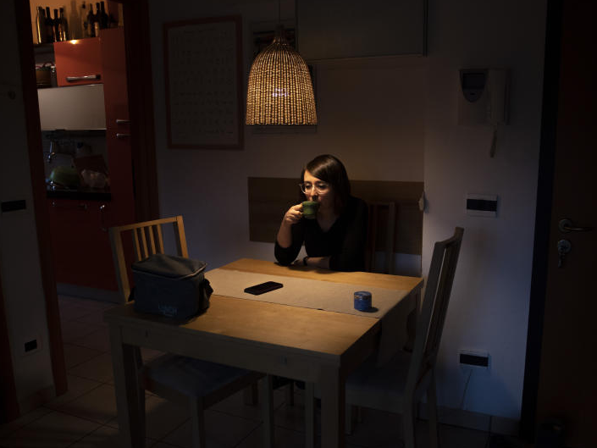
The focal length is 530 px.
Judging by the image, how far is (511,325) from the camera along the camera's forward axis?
223 cm

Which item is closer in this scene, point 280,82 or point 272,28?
point 280,82

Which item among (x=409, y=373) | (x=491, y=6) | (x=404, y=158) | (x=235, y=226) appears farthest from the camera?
(x=235, y=226)

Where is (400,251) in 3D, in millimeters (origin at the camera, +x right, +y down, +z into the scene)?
(509, 139, 2598)

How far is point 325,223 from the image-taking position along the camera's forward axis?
2.51 meters

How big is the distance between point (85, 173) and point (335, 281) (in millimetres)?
2770

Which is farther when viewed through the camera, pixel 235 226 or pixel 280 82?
pixel 235 226

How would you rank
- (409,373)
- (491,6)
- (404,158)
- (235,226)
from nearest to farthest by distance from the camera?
1. (409,373)
2. (491,6)
3. (404,158)
4. (235,226)

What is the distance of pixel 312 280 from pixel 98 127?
2.70m

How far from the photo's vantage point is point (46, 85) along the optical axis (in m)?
4.41

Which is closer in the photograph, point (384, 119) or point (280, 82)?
point (280, 82)

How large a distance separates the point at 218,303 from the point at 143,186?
63.1 inches

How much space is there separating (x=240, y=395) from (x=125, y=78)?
2.33 meters

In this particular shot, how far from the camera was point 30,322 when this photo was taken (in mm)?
2555

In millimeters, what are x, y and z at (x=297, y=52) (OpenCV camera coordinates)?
(-2, -731, 2278)

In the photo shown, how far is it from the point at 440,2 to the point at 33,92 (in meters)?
1.87

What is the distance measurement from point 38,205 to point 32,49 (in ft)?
2.33

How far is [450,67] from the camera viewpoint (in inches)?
86.7

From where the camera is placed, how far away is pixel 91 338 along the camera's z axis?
135 inches

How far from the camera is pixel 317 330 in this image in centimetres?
160

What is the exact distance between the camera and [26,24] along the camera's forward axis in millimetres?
2492

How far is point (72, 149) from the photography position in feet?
15.0

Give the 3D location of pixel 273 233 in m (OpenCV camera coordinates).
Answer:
(-0.14, 0.05, 2.96)
